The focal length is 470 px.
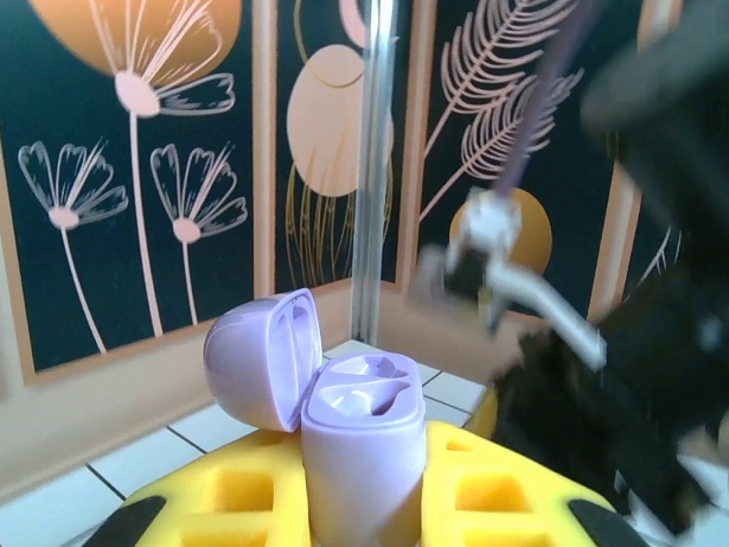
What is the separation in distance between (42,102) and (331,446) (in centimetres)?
53.4

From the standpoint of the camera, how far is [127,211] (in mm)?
546

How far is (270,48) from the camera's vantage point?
0.667m

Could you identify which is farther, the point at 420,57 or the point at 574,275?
the point at 420,57

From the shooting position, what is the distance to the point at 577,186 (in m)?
0.699

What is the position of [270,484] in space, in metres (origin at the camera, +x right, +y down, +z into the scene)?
(-0.014, 0.031, 0.069)

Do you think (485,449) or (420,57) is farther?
(420,57)

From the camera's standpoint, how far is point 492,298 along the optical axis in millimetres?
182

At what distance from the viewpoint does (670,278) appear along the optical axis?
0.183 meters

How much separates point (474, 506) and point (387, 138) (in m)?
0.849

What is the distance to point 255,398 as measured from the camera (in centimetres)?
7.4

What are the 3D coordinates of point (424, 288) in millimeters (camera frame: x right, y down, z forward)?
(24, 6, 188)

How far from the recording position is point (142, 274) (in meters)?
0.577

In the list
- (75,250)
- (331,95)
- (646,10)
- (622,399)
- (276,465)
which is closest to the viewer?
(276,465)

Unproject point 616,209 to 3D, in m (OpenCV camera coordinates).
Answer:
(0.364, -0.092, 0.675)

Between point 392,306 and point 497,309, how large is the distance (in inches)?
29.80

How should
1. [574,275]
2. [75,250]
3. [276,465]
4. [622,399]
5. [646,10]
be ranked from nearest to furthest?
1. [276,465]
2. [622,399]
3. [75,250]
4. [646,10]
5. [574,275]

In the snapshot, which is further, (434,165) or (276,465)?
(434,165)

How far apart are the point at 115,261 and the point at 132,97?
0.616ft

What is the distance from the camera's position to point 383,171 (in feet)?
2.907

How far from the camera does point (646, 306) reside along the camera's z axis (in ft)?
0.591

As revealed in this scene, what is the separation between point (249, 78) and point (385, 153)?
1.011 feet

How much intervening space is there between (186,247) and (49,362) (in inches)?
8.11
